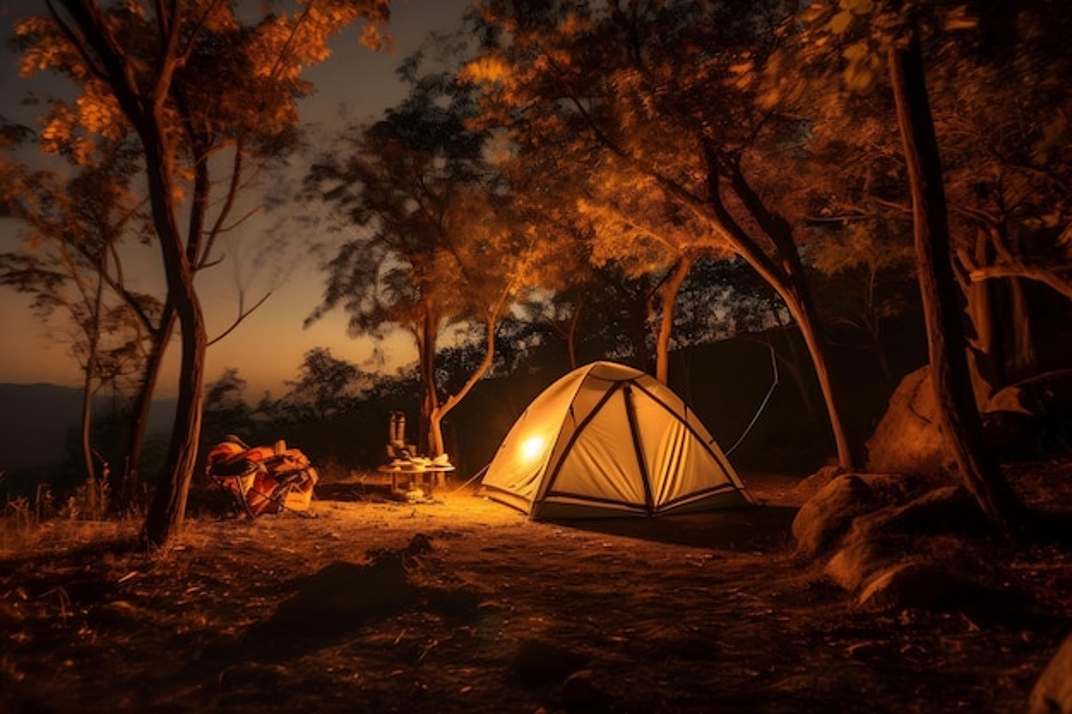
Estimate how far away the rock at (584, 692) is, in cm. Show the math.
Endpoints: (558, 694), (604, 694)
Actual span ≈ 26.3 cm
Span in the image = 604 - 558 = 46 px
Focal length ≈ 690 px
Depth = focal length * actual span / span in the image = 690 * 26.3 / 46 = 394.5 cm
